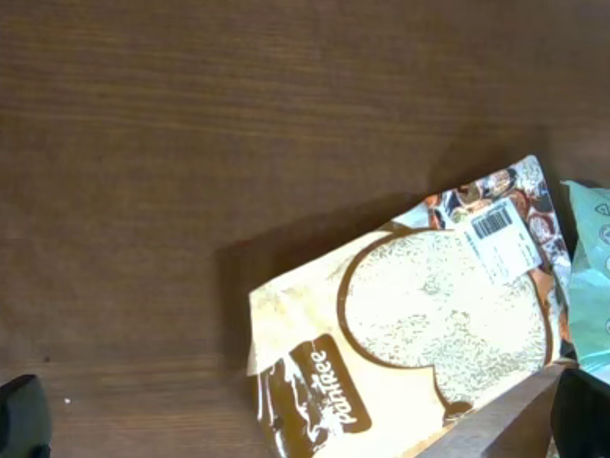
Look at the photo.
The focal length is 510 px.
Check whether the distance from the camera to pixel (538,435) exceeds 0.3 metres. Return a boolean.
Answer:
True
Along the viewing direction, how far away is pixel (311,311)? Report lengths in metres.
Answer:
0.310 metres
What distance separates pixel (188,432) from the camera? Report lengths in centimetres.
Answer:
32.7 centimetres
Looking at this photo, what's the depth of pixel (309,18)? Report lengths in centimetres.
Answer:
32.1 centimetres
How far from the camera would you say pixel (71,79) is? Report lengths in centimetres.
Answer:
30.1 centimetres
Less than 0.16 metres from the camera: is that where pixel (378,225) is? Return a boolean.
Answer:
False
